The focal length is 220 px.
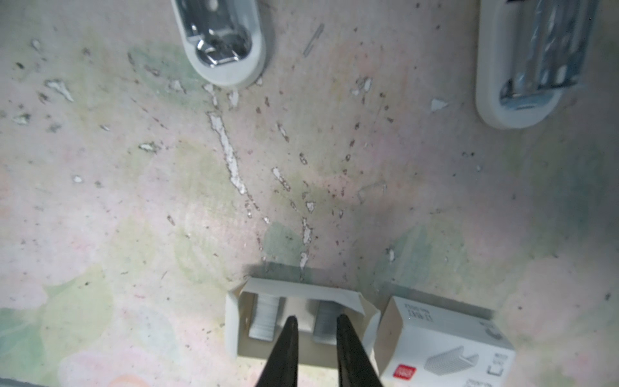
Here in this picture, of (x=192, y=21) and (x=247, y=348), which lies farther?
(x=247, y=348)

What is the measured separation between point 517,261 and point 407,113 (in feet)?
0.280

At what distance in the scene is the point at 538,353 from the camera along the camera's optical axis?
0.116 m

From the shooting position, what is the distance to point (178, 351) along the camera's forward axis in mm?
115

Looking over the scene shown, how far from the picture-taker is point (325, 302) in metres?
0.098

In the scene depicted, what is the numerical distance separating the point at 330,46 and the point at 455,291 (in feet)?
0.386

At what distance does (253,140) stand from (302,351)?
90 millimetres

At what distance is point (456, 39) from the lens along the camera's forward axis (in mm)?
82

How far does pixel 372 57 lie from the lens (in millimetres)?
83

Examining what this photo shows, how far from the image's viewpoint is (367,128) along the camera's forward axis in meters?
0.089

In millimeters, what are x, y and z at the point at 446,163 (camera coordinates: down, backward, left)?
(-16, -93, -56)

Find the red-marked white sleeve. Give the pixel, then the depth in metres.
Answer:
[445, 349], 0.094 metres

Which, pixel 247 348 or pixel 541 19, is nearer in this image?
pixel 541 19

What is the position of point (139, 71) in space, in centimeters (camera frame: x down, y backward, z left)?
(-4.7, -8.4, 6.8)

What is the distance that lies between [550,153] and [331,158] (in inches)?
3.65

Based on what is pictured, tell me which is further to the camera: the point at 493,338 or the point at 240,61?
the point at 493,338

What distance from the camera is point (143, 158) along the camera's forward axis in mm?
92

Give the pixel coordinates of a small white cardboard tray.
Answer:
(302,292)

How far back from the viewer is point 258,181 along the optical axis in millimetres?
94
